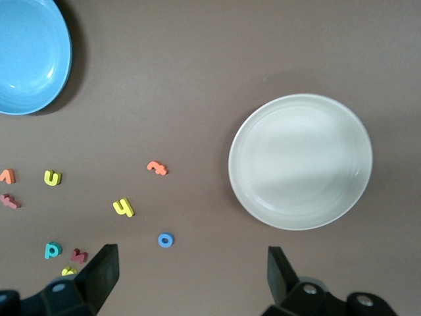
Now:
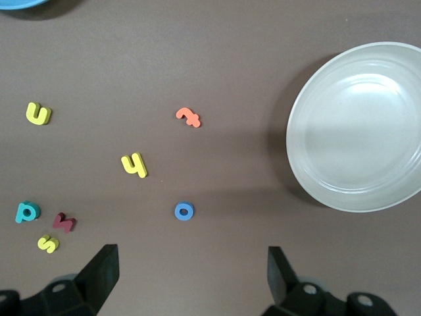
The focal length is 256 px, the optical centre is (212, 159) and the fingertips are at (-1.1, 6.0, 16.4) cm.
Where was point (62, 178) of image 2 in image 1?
[73, 223]
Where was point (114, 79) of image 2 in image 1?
[101, 146]
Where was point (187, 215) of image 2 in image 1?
[168, 243]
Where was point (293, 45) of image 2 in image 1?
[226, 104]
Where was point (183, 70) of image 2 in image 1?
[149, 133]
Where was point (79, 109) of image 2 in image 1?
[80, 171]
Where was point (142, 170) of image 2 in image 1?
[129, 211]
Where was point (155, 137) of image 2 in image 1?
[135, 185]
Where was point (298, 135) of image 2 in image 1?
[240, 172]
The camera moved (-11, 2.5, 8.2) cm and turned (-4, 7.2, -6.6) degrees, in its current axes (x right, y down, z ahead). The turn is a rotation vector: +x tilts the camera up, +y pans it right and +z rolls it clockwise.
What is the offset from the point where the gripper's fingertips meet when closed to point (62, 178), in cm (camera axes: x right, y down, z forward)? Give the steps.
In image 1: (73, 223)
Lens distortion: small
Corrected for the turn = (73, 223) rotated by (4, -7.2, 6.6) degrees = (24, 189)
Parallax in x = 24 - 62 = -38 px
Pixels from centre = 24 - 212 = -188 px
Depth = (focal length * move right - pixels from centre * move ahead) / parallax = (256 * (-11) - (-188) * 8.2) / (-38) = (-2816 - (-1541.6)) / (-38) = -1274.4 / (-38) = 33.5 cm
Right of the camera: about -19.9 cm
Down from the camera: about 2.6 cm
From the fingertips = (right, down, depth) - fingertips = (-19.9, 2.6, 33.5) - (-1.1, 6.0, 16.4) = (-18.8, -3.4, 17.1) cm
Between the fingers? no
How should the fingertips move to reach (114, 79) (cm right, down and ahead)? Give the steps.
In image 1: (101, 146)
Lens distortion: small
Corrected for the turn = (101, 146) rotated by (4, -7.2, 6.6) degrees = (63, 111)
Parallax in x = 63 - 114 = -51 px
Pixels from centre = 63 - 212 = -149 px
Depth = (focal length * move right - pixels from centre * move ahead) / parallax = (256 * (-11) - (-149) * 8.2) / (-51) = (-2816 - (-1221.8)) / (-51) = -1594.2 / (-51) = 31.3 cm
Right of the camera: about -12.2 cm
Down from the camera: about -9.9 cm
From the fingertips = (right, down, depth) - fingertips = (-12.2, -9.9, 31.3) - (-1.1, 6.0, 16.4) = (-11.1, -15.9, 14.9) cm
Between the fingers? no
